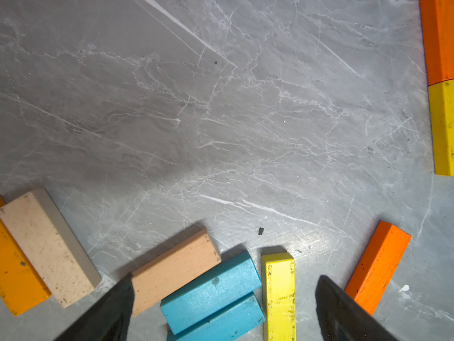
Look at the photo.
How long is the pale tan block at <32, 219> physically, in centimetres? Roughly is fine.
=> About 9 cm.
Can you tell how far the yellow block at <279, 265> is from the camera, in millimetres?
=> About 186 mm.
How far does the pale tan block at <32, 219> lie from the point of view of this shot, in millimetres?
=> About 153 mm.
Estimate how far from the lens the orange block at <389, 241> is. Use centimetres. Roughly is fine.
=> About 20 cm.
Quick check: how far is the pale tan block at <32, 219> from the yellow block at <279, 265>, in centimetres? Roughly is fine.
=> About 21 cm.
